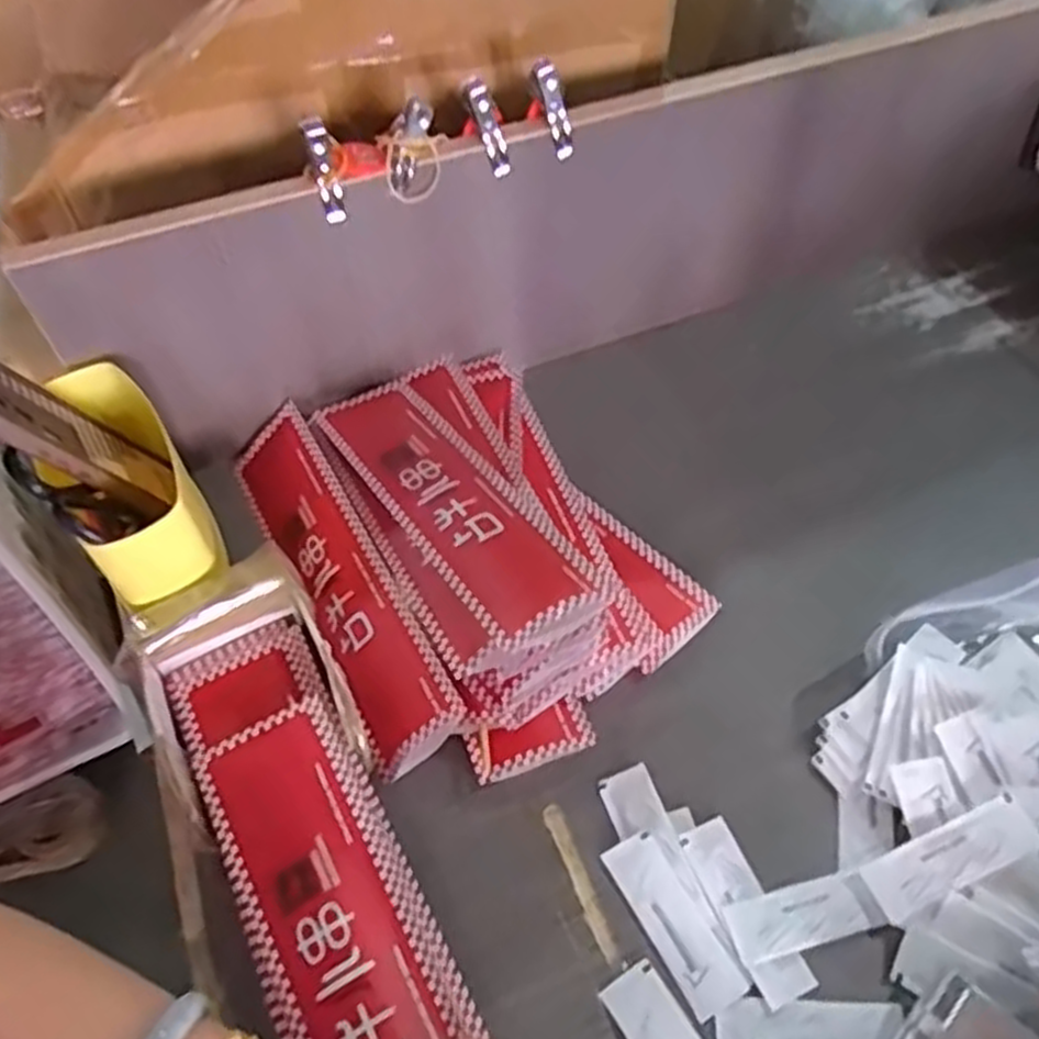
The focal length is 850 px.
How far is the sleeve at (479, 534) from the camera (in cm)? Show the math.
Edges: (369, 390), (561, 638)
Physical size: about 20.3 cm
Size in pixels = sqrt((561 - 369)^2 + (638 - 390)^2) = 314 px
Depth = focal length * physical size / size in pixels = 850 * 20.3 / 314 = 55.0 cm
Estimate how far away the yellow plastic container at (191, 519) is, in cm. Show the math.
Edges: (62, 374), (178, 593)
Physical size: about 15.5 cm
Size in pixels = sqrt((178 - 62)^2 + (593 - 374)^2) = 248 px
Depth = focal length * physical size / size in pixels = 850 * 15.5 / 248 = 53.1 cm
